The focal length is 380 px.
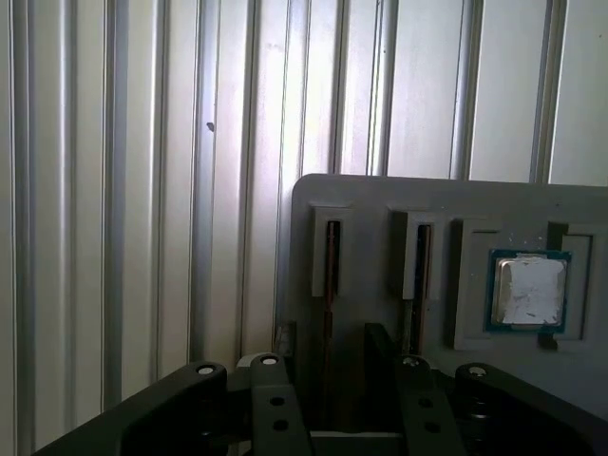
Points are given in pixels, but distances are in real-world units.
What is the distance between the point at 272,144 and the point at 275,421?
0.396 ft

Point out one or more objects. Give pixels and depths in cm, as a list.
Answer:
- processor chip (529, 292): 16.1 cm
- grey holder (380, 201): 16.5 cm

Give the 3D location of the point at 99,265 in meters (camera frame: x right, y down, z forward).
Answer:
(-0.095, 0.015, 0.172)

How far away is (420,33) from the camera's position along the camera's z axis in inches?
6.65

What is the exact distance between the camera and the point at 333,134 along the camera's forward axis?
0.171 meters

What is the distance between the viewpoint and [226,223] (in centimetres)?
17.3

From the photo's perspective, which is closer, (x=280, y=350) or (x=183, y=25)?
(x=280, y=350)

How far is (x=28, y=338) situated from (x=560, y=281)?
24.3 centimetres

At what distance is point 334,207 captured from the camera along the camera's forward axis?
152 mm

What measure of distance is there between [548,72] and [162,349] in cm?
22.3

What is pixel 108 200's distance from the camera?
170 mm

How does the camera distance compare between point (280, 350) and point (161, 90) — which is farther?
point (161, 90)

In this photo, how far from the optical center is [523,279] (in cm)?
16.0

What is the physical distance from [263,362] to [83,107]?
0.138 meters

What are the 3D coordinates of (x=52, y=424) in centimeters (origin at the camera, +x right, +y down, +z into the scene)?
(-12.1, 9.2, 17.8)

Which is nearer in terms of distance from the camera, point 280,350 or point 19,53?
point 280,350

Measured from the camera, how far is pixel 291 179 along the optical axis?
0.172 metres

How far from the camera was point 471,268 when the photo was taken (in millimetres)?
163
